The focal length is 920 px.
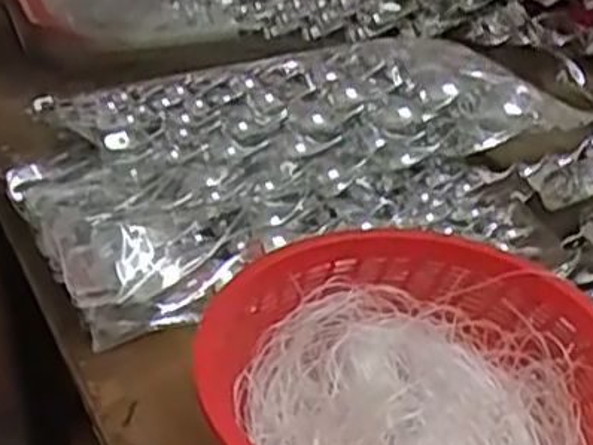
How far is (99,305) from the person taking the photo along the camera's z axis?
45.9 cm

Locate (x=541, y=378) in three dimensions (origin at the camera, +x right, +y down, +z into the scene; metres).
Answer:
(0.115, 0.073, 0.423)

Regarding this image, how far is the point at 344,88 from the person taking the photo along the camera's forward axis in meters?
0.576

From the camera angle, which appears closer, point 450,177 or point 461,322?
point 461,322

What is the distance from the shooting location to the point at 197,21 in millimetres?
821

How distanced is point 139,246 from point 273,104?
0.143 m

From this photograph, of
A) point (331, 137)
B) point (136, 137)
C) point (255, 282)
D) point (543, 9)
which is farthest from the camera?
point (543, 9)

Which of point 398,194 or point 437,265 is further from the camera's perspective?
point 398,194

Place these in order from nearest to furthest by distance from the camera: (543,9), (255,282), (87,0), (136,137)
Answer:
1. (255,282)
2. (136,137)
3. (543,9)
4. (87,0)

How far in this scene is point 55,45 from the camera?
779mm

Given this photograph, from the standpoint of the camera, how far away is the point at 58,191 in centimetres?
51.1

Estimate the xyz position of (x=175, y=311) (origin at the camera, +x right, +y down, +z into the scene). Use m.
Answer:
(-0.061, 0.045, 0.459)

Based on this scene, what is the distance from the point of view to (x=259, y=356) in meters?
0.417

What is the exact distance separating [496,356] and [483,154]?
19.7 centimetres

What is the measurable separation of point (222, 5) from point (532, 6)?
27.4 cm

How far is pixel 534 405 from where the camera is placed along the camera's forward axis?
41.6 centimetres

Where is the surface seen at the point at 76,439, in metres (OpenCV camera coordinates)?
(-0.248, 0.245, 1.025)

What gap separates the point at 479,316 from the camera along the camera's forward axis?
444 mm

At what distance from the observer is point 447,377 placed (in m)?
0.422

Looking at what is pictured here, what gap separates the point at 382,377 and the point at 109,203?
179mm

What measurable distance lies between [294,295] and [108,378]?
0.332ft

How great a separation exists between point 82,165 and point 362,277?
0.588 feet
